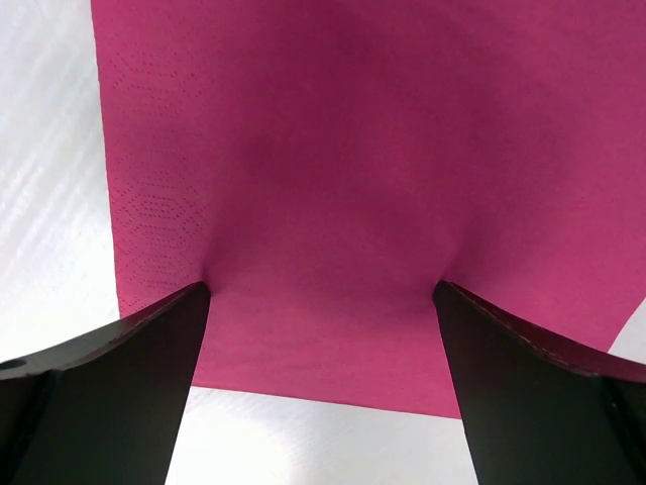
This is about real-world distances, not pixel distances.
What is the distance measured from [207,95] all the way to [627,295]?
6.66 inches

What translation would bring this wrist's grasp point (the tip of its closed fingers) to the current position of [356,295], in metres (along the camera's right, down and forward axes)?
(0.014, 0.001, 0.003)

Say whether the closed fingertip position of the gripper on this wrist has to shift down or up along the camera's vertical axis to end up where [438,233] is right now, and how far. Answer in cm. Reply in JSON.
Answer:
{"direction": "up", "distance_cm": 2.3}

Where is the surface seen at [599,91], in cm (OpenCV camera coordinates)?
(8.2, -4.7, 11.7)

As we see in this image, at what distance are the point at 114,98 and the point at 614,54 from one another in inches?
5.86

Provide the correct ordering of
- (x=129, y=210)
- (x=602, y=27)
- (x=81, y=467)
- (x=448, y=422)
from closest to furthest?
1. (x=81, y=467)
2. (x=602, y=27)
3. (x=129, y=210)
4. (x=448, y=422)

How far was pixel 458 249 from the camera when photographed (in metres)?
0.143

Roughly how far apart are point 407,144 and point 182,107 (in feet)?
0.235

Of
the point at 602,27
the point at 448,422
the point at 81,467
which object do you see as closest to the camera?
the point at 81,467

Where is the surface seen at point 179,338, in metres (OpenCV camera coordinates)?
(-0.045, 0.028, 0.121)

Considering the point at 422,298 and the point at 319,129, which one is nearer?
the point at 319,129

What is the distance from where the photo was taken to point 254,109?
0.121 meters

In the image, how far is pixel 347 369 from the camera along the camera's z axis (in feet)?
0.561

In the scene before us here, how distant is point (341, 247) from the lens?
0.470 feet

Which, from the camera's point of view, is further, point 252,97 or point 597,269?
point 597,269

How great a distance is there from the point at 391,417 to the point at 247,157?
13.6 centimetres

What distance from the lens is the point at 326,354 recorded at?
0.167 m

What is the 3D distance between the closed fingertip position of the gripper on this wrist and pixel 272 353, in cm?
3.9

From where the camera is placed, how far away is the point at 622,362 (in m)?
0.078

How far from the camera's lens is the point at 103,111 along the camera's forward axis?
12.3cm

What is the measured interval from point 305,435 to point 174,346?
0.345ft

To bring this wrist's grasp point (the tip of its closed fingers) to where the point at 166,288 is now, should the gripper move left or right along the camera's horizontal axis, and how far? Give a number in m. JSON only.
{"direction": "left", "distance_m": 0.060}

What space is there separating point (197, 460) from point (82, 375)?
0.159 m

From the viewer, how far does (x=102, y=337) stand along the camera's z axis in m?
0.091

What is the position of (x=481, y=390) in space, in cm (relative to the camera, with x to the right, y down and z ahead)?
(4.4, 4.0, 10.9)

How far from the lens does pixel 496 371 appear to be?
0.325 feet
